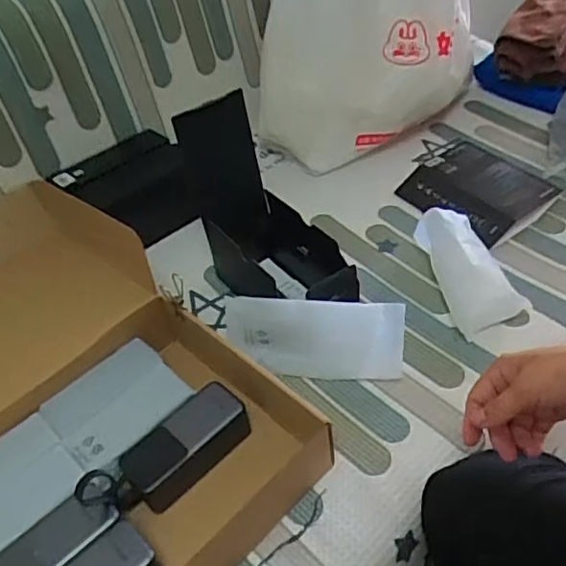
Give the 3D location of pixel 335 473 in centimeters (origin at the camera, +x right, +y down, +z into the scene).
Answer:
(5.3, 19.2, 61.1)

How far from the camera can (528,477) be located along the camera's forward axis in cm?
51.9

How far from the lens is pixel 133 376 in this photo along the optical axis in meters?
0.658

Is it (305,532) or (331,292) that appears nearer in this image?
(305,532)

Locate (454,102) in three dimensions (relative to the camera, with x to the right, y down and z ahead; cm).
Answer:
(29.9, -31.6, 105.7)

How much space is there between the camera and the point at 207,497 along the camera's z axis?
61.3 centimetres

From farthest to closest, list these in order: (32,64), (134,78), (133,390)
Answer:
(134,78) → (32,64) → (133,390)

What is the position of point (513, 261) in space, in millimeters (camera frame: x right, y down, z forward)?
(304, -28, 797)

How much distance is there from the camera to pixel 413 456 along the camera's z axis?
62.1 cm

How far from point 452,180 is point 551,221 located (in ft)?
0.492

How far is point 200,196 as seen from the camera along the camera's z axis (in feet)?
2.589

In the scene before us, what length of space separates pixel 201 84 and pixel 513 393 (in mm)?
720

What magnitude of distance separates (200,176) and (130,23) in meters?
0.278

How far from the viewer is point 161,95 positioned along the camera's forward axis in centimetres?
91.7

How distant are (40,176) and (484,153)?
0.663 metres

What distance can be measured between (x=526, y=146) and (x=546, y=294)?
0.334 metres

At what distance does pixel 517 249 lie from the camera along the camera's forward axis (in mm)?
813

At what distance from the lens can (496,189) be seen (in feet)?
2.910

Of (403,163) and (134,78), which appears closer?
(134,78)

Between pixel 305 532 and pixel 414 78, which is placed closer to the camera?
pixel 305 532

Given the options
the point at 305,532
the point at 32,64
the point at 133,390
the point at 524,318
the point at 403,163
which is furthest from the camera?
the point at 403,163

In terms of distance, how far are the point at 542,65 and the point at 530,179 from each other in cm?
24.6

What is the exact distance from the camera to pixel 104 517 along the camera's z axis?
551 mm
